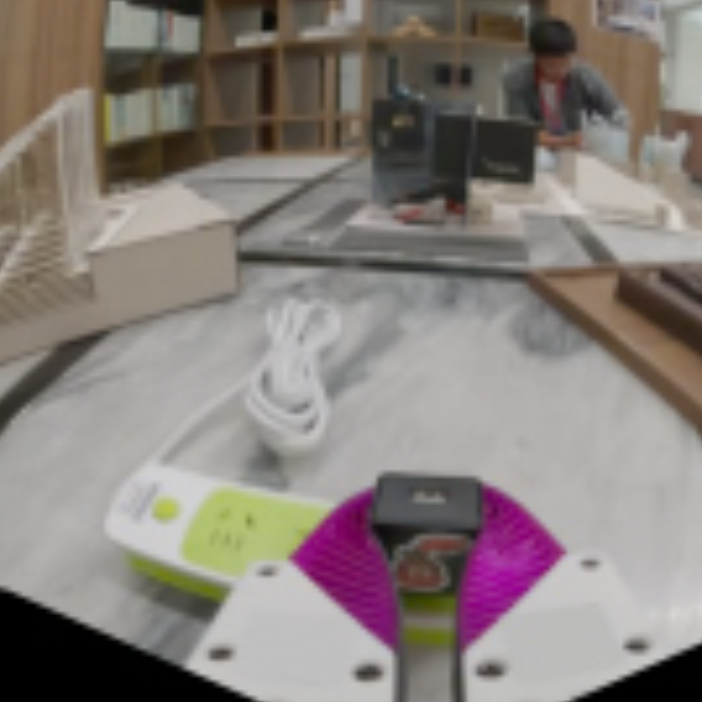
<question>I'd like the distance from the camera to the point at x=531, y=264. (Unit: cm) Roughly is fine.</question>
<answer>57 cm, roughly.</answer>
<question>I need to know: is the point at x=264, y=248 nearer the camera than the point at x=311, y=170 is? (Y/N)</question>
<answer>Y</answer>
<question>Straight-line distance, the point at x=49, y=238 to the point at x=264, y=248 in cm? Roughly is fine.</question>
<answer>The distance is about 33 cm.</answer>
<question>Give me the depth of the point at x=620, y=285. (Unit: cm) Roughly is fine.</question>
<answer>It's roughly 45 cm from the lens.</answer>
